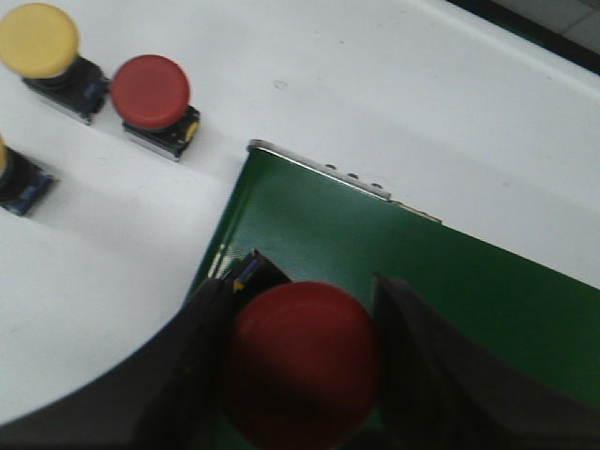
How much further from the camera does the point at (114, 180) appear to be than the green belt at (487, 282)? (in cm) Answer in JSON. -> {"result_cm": 4.0}
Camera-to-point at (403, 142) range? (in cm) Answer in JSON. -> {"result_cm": 33.1}
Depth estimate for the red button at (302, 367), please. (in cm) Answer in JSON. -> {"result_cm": 10.2}
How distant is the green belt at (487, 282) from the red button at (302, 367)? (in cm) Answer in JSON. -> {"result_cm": 18.2}
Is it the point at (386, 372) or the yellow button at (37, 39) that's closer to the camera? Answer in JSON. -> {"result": "point at (386, 372)"}
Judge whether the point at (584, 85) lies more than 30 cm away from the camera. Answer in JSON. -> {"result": true}
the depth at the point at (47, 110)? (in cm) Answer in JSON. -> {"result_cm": 29.4}
